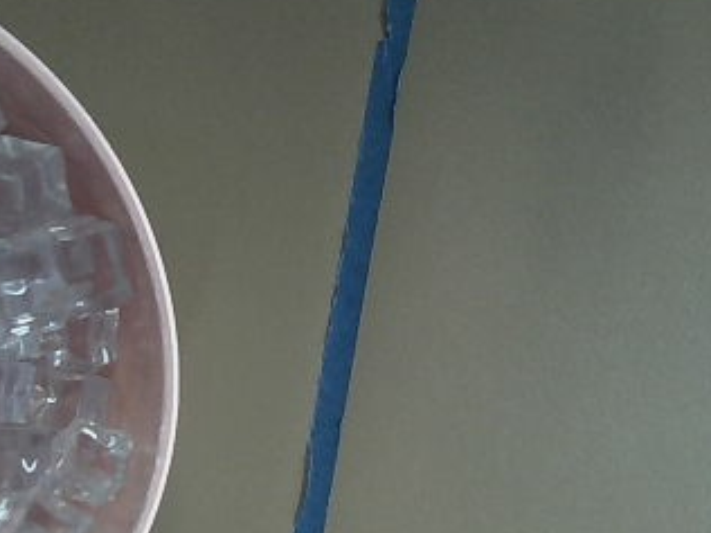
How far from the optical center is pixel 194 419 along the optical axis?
1.120 feet

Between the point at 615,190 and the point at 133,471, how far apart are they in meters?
0.183

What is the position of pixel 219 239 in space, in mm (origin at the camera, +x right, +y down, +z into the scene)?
(-44, -9, 341)

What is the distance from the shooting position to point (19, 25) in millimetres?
335

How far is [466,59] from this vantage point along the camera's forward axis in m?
0.346

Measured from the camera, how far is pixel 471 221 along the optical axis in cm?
34.7

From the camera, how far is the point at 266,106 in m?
0.341

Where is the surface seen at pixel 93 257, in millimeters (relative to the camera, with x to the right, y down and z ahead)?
(-69, -2, 273)

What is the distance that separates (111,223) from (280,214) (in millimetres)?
82

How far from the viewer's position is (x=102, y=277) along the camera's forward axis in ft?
0.894

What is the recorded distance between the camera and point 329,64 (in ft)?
1.123

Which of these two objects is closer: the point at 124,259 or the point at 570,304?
the point at 124,259

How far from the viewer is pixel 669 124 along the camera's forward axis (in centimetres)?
35.1

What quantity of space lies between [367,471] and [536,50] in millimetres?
149

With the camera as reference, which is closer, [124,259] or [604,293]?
[124,259]

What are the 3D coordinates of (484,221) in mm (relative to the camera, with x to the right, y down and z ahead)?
(43, -15, 347)

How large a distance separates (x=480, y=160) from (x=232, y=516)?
5.66 inches

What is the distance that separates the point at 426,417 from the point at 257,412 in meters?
0.057

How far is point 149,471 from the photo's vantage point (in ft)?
0.820

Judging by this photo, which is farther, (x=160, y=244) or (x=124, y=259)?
(x=160, y=244)

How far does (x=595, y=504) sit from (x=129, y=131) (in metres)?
0.199
